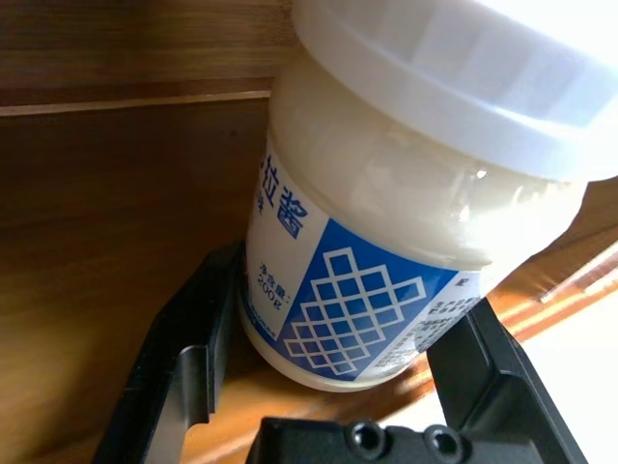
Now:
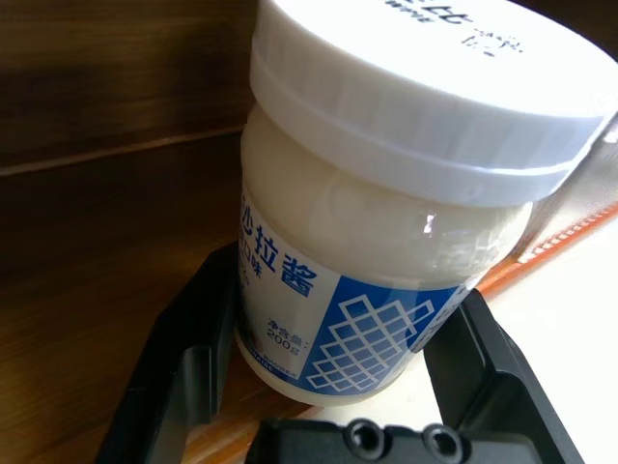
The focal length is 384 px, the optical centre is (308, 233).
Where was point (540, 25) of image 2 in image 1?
out of view
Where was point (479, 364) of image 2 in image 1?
on the gripper
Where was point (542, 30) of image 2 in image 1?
out of view
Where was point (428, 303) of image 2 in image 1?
on the gripper
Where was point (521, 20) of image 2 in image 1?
out of view
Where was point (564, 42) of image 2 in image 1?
out of view
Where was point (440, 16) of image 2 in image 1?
out of view
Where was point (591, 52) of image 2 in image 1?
out of view
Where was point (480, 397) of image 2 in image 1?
on the gripper
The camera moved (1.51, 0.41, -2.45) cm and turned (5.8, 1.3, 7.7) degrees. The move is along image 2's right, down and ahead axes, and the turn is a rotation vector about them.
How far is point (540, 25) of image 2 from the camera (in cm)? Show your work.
Match in image 1: out of view, so can't triangulate
Depth by eye ≈ 6.5 cm
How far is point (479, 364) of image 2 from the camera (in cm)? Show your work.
Match in image 1: it moves with the camera, so can't triangulate
Depth by eye ≈ 7.2 cm
